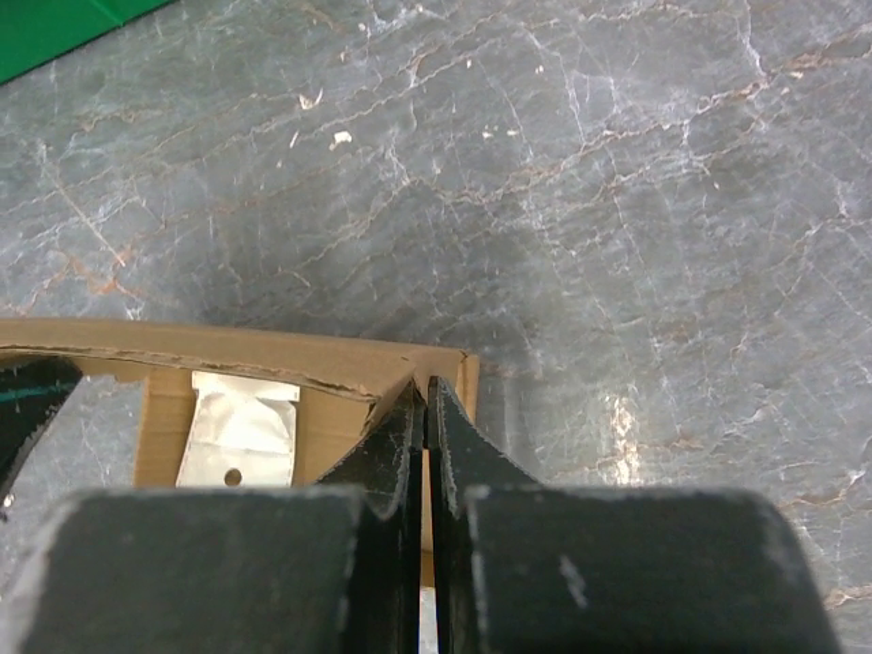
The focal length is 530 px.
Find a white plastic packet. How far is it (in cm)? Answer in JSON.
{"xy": [243, 425], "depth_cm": 21.9}
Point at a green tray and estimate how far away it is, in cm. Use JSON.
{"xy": [41, 30], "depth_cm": 24.6}
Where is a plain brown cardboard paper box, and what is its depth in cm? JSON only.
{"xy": [349, 380], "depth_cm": 11.4}
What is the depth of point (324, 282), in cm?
23.4
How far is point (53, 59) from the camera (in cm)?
26.9
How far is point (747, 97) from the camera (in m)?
0.205
